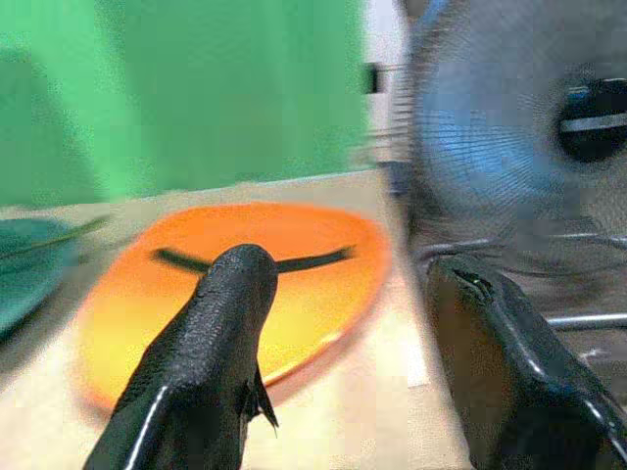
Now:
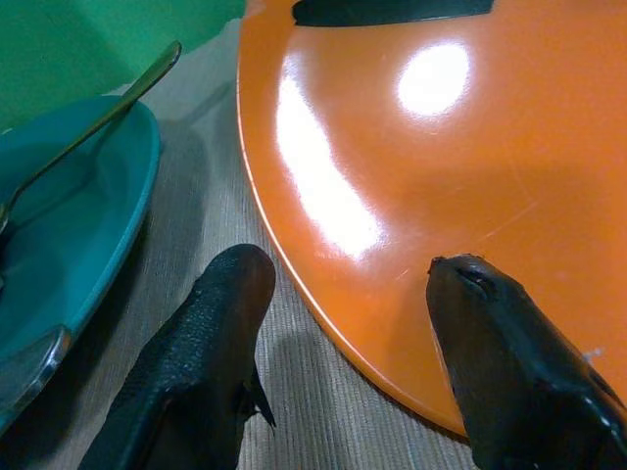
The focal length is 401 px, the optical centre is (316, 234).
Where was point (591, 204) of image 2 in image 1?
hidden
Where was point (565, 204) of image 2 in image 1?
hidden
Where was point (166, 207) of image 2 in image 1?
[58, 295]
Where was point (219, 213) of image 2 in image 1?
[74, 310]
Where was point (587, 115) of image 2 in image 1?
hidden
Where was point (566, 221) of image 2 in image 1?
hidden
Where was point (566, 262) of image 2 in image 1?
hidden
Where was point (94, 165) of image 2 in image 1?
[36, 259]
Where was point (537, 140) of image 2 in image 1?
hidden
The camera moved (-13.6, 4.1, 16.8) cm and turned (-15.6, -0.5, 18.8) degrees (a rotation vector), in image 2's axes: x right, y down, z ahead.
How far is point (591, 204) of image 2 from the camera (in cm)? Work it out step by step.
Match in image 1: hidden, so can't triangulate
Depth ≈ 11.7 cm
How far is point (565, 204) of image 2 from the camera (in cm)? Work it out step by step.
Match in image 1: hidden, so can't triangulate
Depth ≈ 11.9 cm
